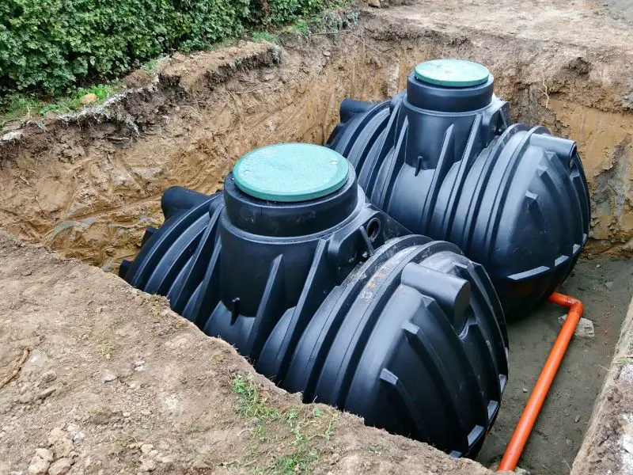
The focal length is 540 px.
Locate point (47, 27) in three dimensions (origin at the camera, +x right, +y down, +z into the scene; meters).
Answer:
(-1.92, -1.50, 3.85)

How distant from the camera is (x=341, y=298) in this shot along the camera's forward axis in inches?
100.0

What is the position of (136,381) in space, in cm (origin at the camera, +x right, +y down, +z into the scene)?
(-70, 56, 209)

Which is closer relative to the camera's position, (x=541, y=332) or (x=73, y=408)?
(x=73, y=408)

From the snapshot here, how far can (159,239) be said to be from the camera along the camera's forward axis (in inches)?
126

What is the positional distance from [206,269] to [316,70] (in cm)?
327

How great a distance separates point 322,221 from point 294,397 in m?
0.83

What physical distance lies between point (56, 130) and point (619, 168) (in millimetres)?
5112

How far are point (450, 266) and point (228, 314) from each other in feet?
3.92

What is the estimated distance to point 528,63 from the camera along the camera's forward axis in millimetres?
5461

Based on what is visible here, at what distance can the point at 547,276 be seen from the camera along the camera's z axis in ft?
13.5

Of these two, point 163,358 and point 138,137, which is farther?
point 138,137

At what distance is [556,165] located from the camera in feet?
13.0

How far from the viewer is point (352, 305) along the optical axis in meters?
2.54

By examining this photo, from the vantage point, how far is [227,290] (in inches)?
109

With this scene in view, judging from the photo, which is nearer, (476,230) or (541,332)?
(476,230)

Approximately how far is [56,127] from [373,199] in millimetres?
2360

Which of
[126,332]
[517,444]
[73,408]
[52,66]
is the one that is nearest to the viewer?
[73,408]

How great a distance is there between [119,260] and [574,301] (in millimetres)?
3855

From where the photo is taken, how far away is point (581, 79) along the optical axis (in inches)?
208

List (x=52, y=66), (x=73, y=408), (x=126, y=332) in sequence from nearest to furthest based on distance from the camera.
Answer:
(x=73, y=408) → (x=126, y=332) → (x=52, y=66)

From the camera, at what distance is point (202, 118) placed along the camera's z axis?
464 cm

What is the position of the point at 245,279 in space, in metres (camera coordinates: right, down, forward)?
(-0.34, 0.20, 2.61)
